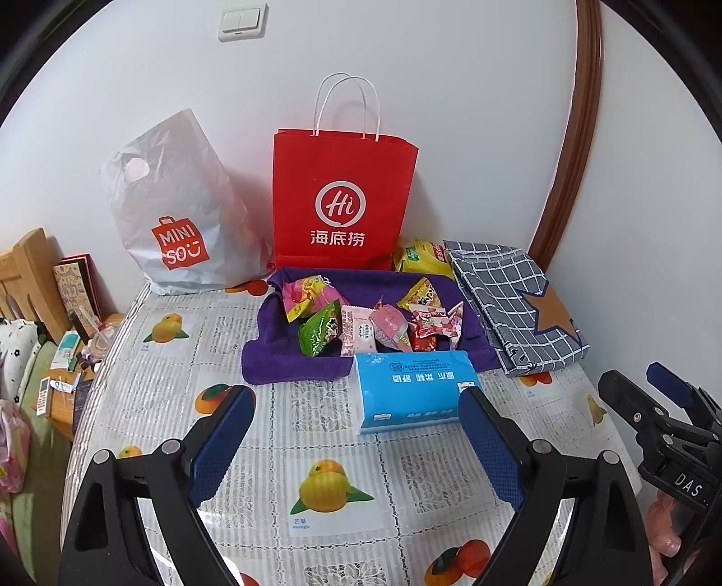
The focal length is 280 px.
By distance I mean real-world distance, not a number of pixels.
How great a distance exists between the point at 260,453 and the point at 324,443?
0.247 feet

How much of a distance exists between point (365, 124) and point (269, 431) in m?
0.539

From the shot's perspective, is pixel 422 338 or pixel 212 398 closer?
pixel 212 398

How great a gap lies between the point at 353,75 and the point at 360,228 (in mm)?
308

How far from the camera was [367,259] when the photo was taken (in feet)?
1.684

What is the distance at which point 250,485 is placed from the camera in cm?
23.9

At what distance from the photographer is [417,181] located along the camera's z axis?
0.538 metres

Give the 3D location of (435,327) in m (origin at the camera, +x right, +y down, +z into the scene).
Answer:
(0.119, 0.021, 0.406)

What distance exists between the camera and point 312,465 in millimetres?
271

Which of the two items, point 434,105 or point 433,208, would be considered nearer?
point 434,105

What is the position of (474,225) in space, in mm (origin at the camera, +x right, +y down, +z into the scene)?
(295, -220, 623)

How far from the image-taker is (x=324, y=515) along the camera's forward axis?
227 mm

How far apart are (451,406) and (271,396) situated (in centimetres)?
21.8

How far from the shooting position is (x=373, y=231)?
0.477 metres

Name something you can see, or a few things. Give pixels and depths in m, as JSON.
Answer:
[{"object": "yellow bag", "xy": [422, 256], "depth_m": 0.561}, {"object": "purple cloth", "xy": [271, 360], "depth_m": 0.330}, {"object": "worktop", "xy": [149, 382], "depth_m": 0.303}, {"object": "tissue pack", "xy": [412, 390], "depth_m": 0.296}]

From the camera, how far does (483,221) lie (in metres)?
0.618

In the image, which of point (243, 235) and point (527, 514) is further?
point (243, 235)

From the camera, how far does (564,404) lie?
0.361 meters
